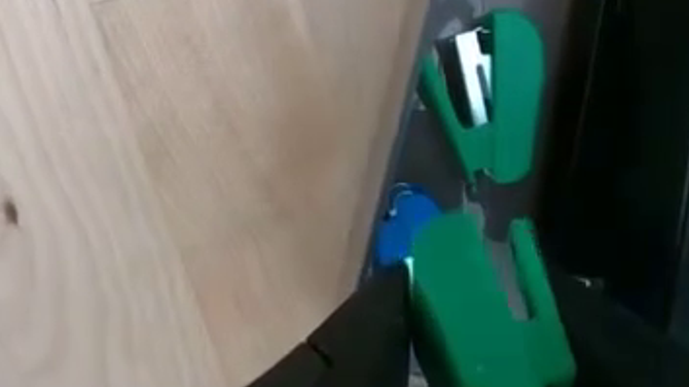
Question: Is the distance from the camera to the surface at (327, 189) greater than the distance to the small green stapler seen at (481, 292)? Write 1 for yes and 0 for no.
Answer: 1

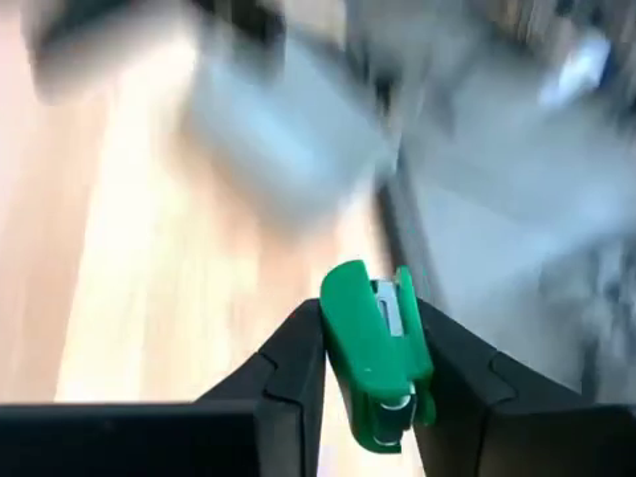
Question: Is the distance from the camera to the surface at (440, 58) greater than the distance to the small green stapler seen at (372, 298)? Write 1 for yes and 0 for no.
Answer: 1

